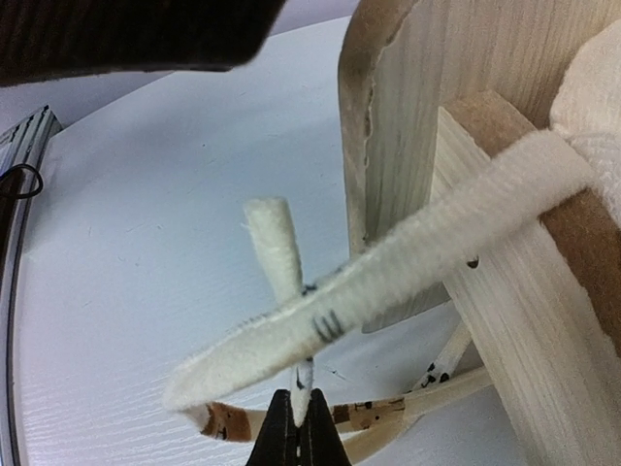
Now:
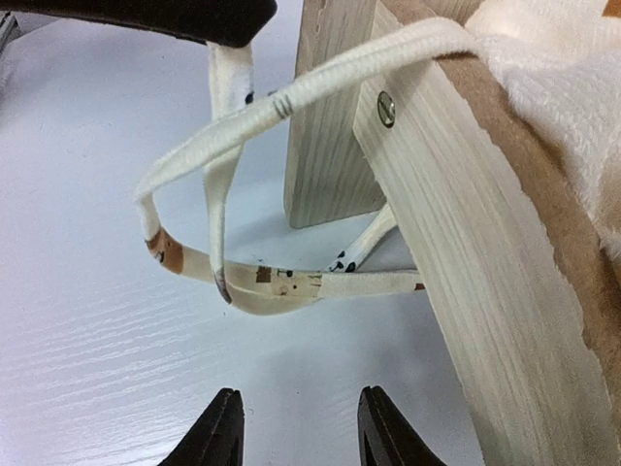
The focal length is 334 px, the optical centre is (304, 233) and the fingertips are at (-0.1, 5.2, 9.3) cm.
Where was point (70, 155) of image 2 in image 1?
[122, 264]
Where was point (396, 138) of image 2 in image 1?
[481, 283]
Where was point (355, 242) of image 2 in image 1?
[444, 349]
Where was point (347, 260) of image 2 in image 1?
[439, 372]
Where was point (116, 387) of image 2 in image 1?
out of view
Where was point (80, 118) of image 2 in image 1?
[128, 221]
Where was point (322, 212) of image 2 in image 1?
[396, 313]
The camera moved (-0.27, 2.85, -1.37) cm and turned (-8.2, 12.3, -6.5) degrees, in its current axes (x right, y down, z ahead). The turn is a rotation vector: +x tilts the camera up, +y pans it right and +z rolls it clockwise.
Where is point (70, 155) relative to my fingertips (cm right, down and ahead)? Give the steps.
In image 1: (122, 264)
Lens distortion: too large to triangulate
Depth by eye ≈ 17.8 cm
Right of the camera ≈ -15.3 cm
Down from the camera ≈ -5.1 cm
Offset = (right, down, depth) − fingertips = (-15.3, -5.1, 17.8) − (-0.1, 5.2, 9.3) = (-15.2, -10.3, 8.5) cm
Between the fingers? no
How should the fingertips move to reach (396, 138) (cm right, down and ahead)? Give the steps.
In image 1: (481, 283)
Lens distortion: too large to triangulate
Depth by eye ≈ 7.8 cm
Right of the camera ≈ 2.3 cm
Down from the camera ≈ -2.4 cm
Offset = (right, down, depth) − fingertips = (2.3, -2.4, 7.8) − (-0.1, 5.2, 9.3) = (2.4, -7.6, -1.5) cm
Between the fingers? no
